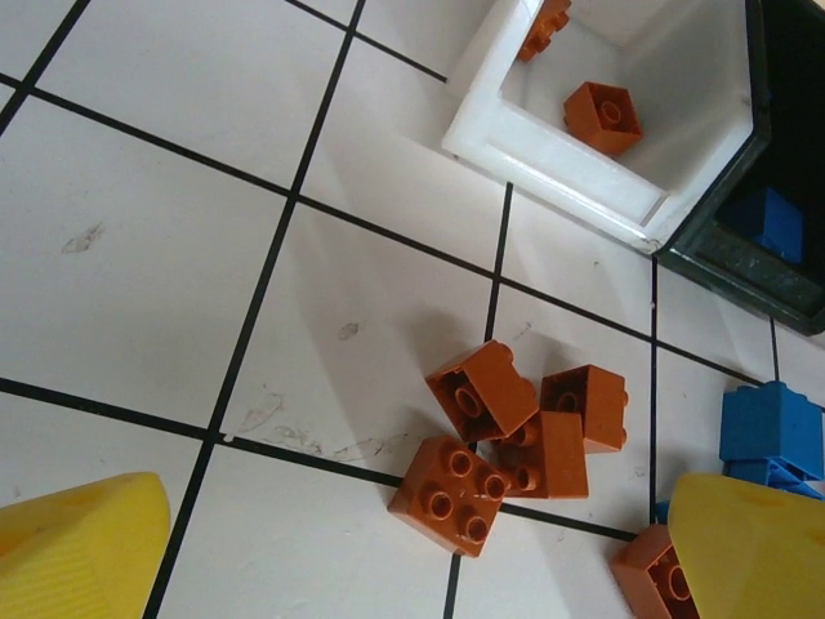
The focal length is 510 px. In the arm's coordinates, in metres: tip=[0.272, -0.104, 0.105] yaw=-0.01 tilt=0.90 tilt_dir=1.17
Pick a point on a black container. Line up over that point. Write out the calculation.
Black container: at (761, 271)
Going straight down, the gripper lands at: (295, 496)
Offset right in the picture ≈ 0.224 m
Offset up in the picture ≈ 0.110 m
Picture right, in the arm's axes = (cos(yaw), sin(yaw)) = (cos(-0.01), sin(-0.01)) = (1.000, -0.010)
Picture up, in the arm's axes = (-sin(yaw), cos(yaw)) = (0.010, 1.000)
Move = offset right × picture right + offset up × picture up = 0.224 × (1.000, -0.010) + 0.110 × (0.010, 1.000) = (0.225, 0.108) m
Goal = tip + move = (0.272, -0.104) + (0.225, 0.108) = (0.497, 0.004) m
Distance to move = √(0.225² + 0.108²) = 0.250 m
Already lined up (within 0.02 m)? 0.250 ≥ 0.02, so no
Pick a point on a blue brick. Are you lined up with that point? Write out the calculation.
Blue brick: at (771, 219)
Going straight down, the gripper lands at: (295, 496)
Offset right in the picture ≈ 0.252 m
Offset up in the picture ≈ 0.149 m
Picture right, in the arm's axes = (cos(yaw), sin(yaw)) = (cos(-0.01), sin(-0.01)) = (1.000, -0.010)
Picture up, in the arm's axes = (-sin(yaw), cos(yaw)) = (0.010, 1.000)
Move = offset right × picture right + offset up × picture up = 0.252 × (1.000, -0.010) + 0.149 × (0.010, 1.000) = (0.253, 0.146) m
Goal = tip + move = (0.272, -0.104) + (0.253, 0.146) = (0.525, 0.042) m
Distance to move = √(0.253² + 0.146²) = 0.292 m
Lined up (within 0.02 m)? 0.292 ≥ 0.02, so no
